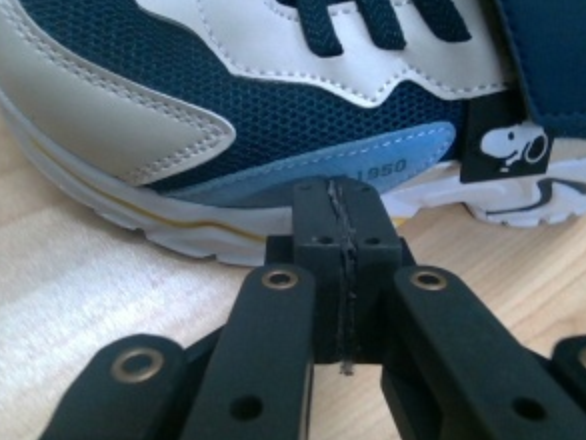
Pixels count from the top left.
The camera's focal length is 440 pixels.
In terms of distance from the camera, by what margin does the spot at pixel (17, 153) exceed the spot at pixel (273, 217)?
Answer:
2.3 cm
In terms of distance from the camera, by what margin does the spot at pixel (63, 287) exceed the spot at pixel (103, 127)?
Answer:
2.8 cm
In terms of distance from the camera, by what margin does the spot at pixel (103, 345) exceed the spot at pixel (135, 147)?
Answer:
2.4 cm
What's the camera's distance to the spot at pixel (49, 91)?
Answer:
8.2 cm
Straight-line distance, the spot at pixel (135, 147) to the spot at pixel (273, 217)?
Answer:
3.3 cm
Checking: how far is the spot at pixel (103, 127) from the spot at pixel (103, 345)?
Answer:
5.6 cm
